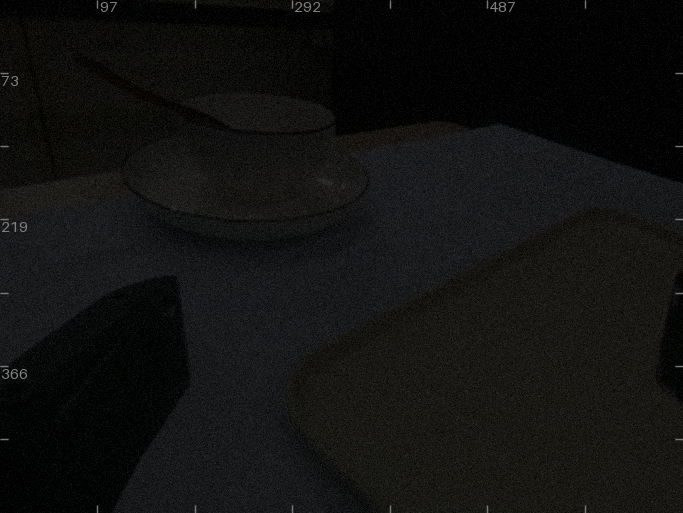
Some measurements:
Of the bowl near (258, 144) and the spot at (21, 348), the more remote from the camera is the bowl near (258, 144).
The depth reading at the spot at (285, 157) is 33 cm.
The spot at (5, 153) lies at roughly 129 cm from the camera.
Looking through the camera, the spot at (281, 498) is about 18 cm away.
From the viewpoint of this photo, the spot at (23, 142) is 132 cm away.
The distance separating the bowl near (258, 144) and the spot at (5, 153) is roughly 127 cm.
